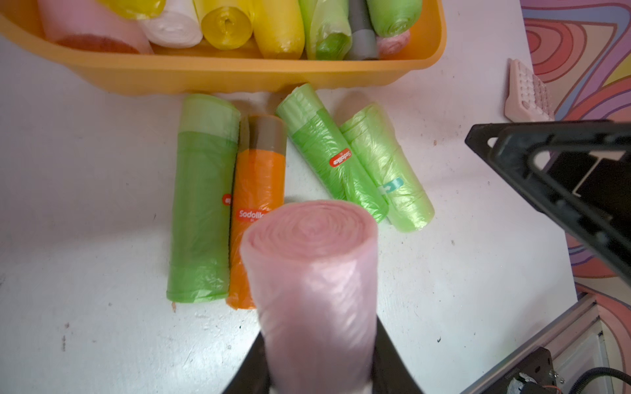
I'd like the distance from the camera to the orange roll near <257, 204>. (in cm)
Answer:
approx. 17.6cm
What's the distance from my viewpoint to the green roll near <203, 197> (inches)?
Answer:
approx. 6.6in
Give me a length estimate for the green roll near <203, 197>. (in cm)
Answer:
approx. 14.6cm
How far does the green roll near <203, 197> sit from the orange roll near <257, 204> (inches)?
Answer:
approx. 1.6in
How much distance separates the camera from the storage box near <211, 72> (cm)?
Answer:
approx. 14.8cm
